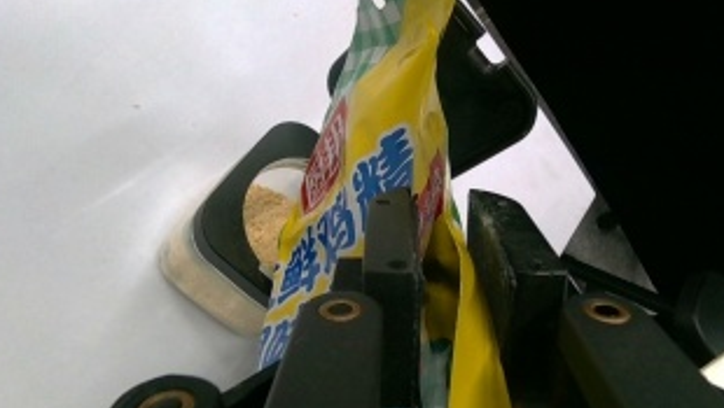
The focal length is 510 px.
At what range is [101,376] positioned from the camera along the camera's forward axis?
232 mm

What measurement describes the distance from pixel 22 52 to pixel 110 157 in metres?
0.061

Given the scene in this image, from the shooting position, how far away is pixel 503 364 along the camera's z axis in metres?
0.082

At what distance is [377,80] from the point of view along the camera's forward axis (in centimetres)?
14.0

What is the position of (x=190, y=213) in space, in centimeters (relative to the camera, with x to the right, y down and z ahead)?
(-9.0, 0.5, 27.3)

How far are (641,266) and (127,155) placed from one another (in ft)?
5.325

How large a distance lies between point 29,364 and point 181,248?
0.262 ft

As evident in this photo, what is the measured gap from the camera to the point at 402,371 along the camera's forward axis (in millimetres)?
81

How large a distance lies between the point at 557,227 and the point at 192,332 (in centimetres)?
31.5

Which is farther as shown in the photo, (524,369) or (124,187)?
(124,187)

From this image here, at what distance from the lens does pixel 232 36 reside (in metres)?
0.315

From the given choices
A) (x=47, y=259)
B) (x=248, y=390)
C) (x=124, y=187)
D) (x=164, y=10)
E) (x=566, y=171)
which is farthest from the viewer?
(x=566, y=171)

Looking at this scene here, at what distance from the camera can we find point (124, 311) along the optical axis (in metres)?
0.244

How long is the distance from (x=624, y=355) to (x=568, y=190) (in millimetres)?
427

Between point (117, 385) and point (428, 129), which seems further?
point (117, 385)

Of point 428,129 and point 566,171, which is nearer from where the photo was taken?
point 428,129

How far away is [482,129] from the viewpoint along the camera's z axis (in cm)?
20.6

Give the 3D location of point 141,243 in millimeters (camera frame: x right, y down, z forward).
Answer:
(-109, 20, 257)

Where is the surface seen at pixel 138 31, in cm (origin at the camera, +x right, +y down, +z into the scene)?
(-12.0, -9.4, 28.5)

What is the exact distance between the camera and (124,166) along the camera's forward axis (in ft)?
0.862

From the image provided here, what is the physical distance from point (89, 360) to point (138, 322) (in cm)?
2.5

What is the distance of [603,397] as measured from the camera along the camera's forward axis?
0.059 metres

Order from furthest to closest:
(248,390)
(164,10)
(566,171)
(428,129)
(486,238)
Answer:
(566,171), (164,10), (428,129), (486,238), (248,390)
